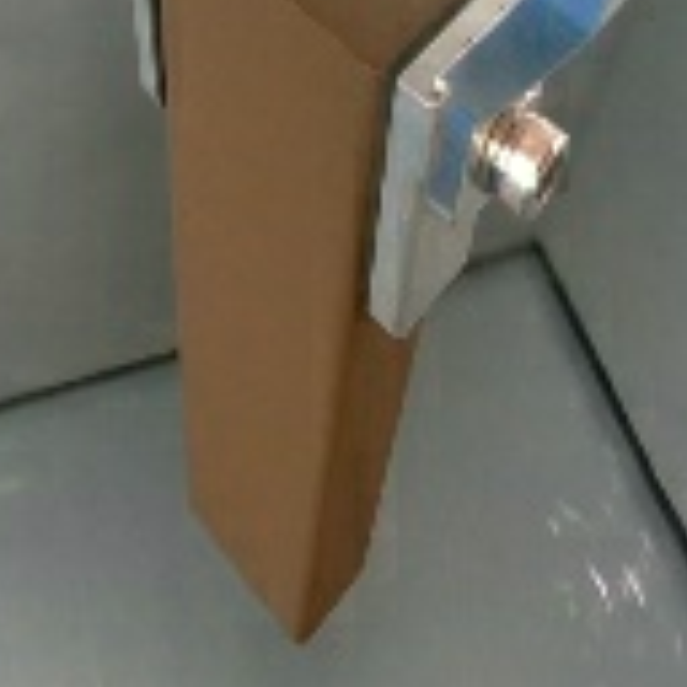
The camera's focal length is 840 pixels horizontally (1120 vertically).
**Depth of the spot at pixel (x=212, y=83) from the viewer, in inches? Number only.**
5.3

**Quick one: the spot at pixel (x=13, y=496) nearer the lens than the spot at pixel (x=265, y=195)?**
no

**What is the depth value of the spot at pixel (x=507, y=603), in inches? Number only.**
14.1

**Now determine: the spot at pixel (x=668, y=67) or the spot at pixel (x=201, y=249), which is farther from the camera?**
spot at pixel (x=668, y=67)

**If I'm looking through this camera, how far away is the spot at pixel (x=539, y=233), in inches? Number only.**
17.2

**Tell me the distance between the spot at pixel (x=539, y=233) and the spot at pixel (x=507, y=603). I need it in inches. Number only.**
5.9

